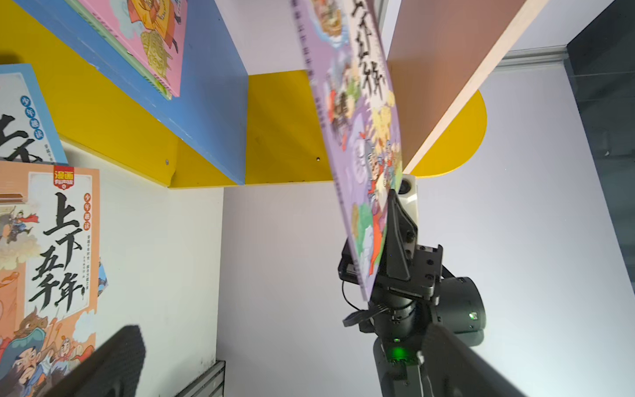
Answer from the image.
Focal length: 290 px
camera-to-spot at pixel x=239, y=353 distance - 75.5 cm.
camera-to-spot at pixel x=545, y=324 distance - 75.8 cm.
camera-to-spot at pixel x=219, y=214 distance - 75.3 cm.
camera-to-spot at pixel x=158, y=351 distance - 46.9 cm.
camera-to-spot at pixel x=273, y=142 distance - 51.0 cm.
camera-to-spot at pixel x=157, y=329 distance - 46.6 cm.
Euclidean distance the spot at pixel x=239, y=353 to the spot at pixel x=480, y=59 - 77.3 cm.
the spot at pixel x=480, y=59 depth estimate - 21.6 cm.
